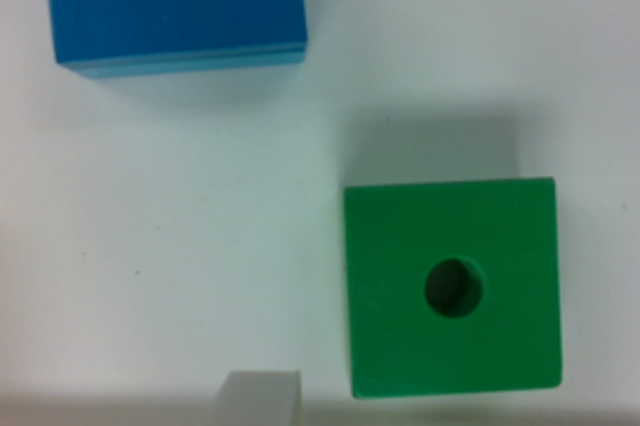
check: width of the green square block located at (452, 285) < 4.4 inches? yes
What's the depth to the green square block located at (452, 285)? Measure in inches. 9.1 inches
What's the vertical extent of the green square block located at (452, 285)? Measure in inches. 1.2 inches
